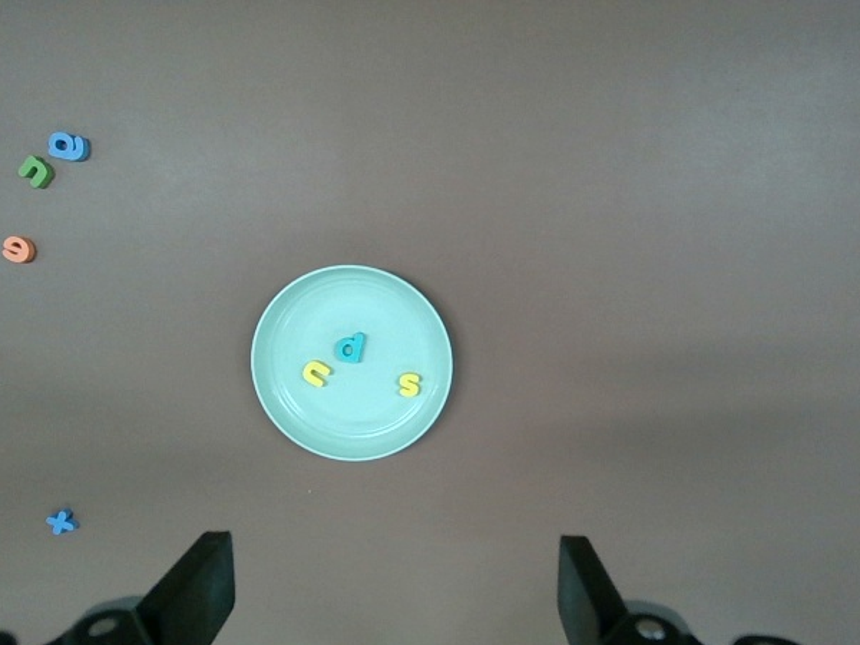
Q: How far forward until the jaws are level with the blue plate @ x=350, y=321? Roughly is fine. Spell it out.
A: Forty centimetres
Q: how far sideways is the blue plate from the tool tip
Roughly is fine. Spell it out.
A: Left seven centimetres
